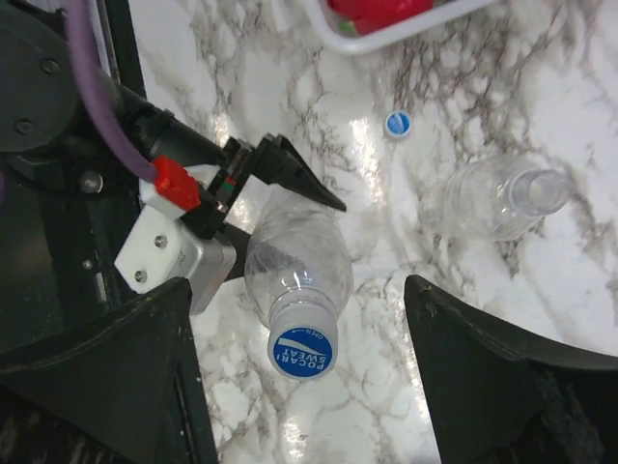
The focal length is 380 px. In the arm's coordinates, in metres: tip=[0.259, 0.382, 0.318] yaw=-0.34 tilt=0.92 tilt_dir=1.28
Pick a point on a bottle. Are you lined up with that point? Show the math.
Bottle: at (299, 261)
Going straight down, the gripper lands at: (303, 278)
Offset right in the picture ≈ -0.003 m
Offset up in the picture ≈ 0.008 m
Picture right, in the arm's axes = (cos(yaw), sin(yaw)) = (cos(-0.34), sin(-0.34)) = (0.943, -0.333)
Picture up, in the arm's axes = (-sin(yaw), cos(yaw)) = (0.333, 0.943)
Move = offset right × picture right + offset up × picture up = -0.003 × (0.943, -0.333) + 0.008 × (0.333, 0.943) = (0.000, 0.009) m
New position = tip + move = (0.259, 0.382) + (0.000, 0.009) = (0.259, 0.391) m
Distance to move = √(0.000² + 0.009²) = 0.009 m
Lined up (within 0.02 m)? 0.009 < 0.02, so yes
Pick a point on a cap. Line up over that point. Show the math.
Cap: at (303, 331)
Going straight down, the gripper lands at: (303, 278)
Offset right in the picture ≈ 0.002 m
Offset up in the picture ≈ -0.020 m
Picture right, in the arm's axes = (cos(yaw), sin(yaw)) = (cos(-0.34), sin(-0.34)) = (0.943, -0.333)
Picture up, in the arm's axes = (-sin(yaw), cos(yaw)) = (0.333, 0.943)
Move = offset right × picture right + offset up × picture up = 0.002 × (0.943, -0.333) + (-0.020) × (0.333, 0.943) = (-0.005, -0.020) m
New position = tip + move = (0.259, 0.382) + (-0.005, -0.020) = (0.254, 0.362) m
Distance to move = √((-0.005)² + (-0.020)²) = 0.021 m
Lined up to begin with (within 0.02 m)? 0.021 ≥ 0.02, so no
